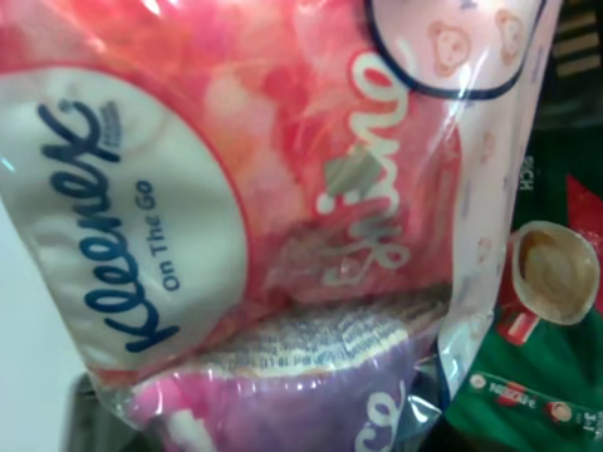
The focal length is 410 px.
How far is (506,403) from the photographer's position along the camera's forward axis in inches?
8.87

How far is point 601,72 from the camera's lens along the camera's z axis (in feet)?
0.916

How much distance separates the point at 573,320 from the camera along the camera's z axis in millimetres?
213

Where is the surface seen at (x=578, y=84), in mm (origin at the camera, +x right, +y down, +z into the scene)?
(200, -102, 292)

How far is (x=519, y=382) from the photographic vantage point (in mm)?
223

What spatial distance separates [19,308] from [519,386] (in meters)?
0.308

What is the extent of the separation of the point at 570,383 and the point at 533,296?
0.154ft

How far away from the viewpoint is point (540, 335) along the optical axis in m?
0.222

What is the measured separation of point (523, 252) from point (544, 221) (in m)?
0.021

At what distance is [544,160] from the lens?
0.805ft

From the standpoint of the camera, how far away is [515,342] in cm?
22.7

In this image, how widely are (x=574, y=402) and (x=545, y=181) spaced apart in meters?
0.122

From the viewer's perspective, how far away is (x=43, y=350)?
10.54 inches

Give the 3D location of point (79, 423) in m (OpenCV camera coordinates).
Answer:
(-0.100, 0.089, 0.181)

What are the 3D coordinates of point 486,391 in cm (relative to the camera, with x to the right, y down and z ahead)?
(10.5, 9.4, 23.0)

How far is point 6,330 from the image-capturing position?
0.255 m
